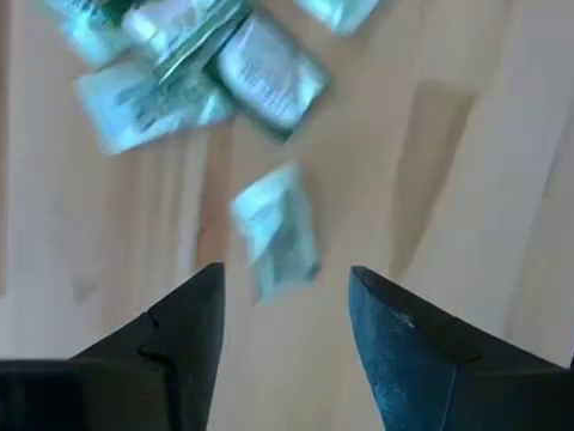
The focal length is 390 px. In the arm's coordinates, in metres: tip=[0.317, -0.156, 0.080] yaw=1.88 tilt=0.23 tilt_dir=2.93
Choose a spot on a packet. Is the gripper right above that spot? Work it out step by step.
Packet: pixel (272, 205)
Going straight down, the gripper lands at: (260, 234)
Gap right in the image ≈ 0.006 m
Gap up in the image ≈ 0.014 m
Image right, in the arm's axes = (cos(yaw), sin(yaw)) = (cos(1.88), sin(1.88)) = (-0.304, 0.953)
Image up, in the arm's axes = (-sin(yaw), cos(yaw)) = (-0.953, -0.304)
Move = gap right * image right + gap up * image up = 0.006 * (-0.304, 0.953) + 0.014 * (-0.953, -0.304) = (-0.015, 0.001) m
Target = tip + move = (0.317, -0.156) + (-0.015, 0.001) = (0.302, -0.155) m
Length of the move = sqrt((-0.015)^2 + 0.001^2) = 0.015 m
Lined up (within 0.02 m)? 0.015 < 0.02, so yes
